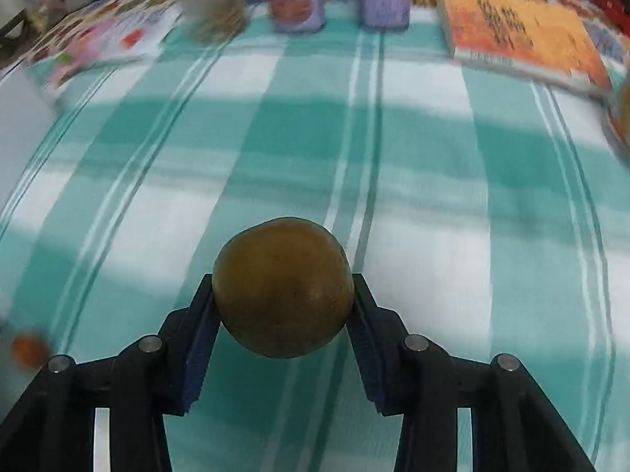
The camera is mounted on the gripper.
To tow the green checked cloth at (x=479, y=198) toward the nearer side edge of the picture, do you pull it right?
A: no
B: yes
B
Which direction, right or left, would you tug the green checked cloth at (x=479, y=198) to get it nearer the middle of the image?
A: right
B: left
B
